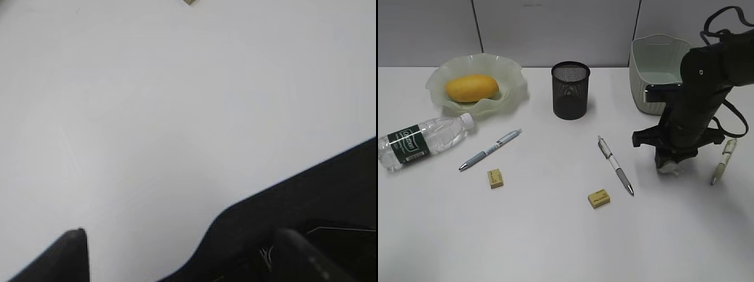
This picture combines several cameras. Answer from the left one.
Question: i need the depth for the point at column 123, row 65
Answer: Approx. 13.1 inches.

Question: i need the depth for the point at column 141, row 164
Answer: Approx. 12.3 inches.

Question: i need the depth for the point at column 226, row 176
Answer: Approx. 12.4 inches.

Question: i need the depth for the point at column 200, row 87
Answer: Approx. 13.1 inches.

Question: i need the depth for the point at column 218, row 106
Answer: Approx. 13.0 inches.

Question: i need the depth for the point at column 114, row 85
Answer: Approx. 12.9 inches.

